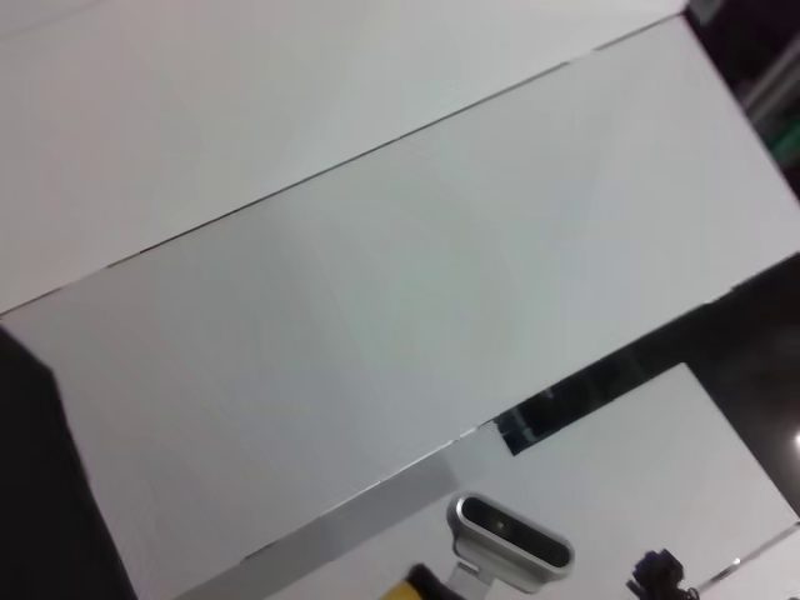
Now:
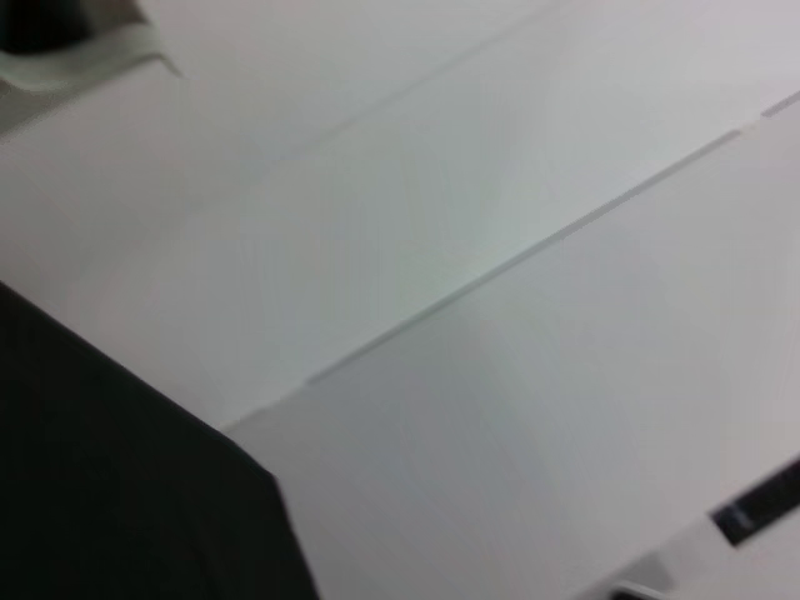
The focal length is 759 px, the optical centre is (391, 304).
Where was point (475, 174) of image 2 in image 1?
[299, 63]
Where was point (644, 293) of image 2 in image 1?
[458, 212]
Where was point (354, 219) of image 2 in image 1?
[158, 92]
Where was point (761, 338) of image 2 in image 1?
[557, 265]
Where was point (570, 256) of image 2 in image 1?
[392, 167]
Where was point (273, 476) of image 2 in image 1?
[50, 370]
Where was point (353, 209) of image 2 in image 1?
[157, 80]
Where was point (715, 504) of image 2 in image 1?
[497, 416]
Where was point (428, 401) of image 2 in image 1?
[232, 302]
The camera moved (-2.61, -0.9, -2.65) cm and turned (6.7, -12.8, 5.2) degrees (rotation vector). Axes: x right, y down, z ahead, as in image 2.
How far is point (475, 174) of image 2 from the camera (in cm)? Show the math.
In image 1: (299, 63)
Lens distortion: small
With the camera's turn undone = (299, 63) rotated by (-6.7, 12.8, -5.2) degrees = (453, 160)
Disparity in x = 453 - 475 = -22 px
Pixels from centre = 453 - 391 = 62 px
Depth = (focal length × move right - pixels from centre × move ahead) / disparity = (759 × (-2.61) - 62 × (-2.65)) / (-22) = (-1980.99 - (-164.3)) / (-22) = -1816.69 / (-22) = 82.6 cm
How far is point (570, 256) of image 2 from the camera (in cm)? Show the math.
In image 1: (392, 167)
Lens distortion: small
With the camera's turn undone = (392, 167) rotated by (-6.7, 12.8, -5.2) degrees = (555, 248)
Disparity in x = 555 - 570 = -15 px
Pixels from centre = 555 - 391 = 164 px
Depth = (focal length × move right - pixels from centre × move ahead) / disparity = (759 × (-2.61) - 164 × (-2.65)) / (-15) = (-1980.99 - (-434.6)) / (-15) = -1546.39 / (-15) = 103.1 cm
